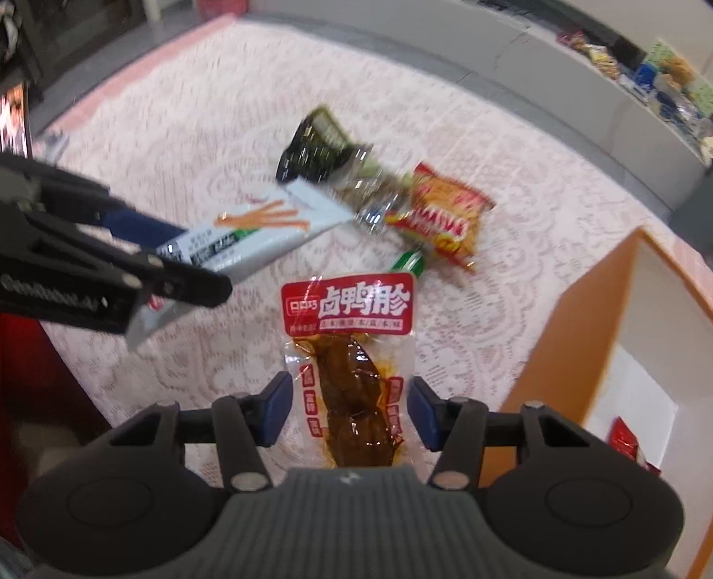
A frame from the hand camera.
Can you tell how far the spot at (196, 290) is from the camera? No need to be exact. 0.13 metres
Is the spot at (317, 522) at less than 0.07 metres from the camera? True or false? true
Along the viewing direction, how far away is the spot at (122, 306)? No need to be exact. 0.09 metres
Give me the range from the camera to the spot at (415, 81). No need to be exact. 0.44 metres
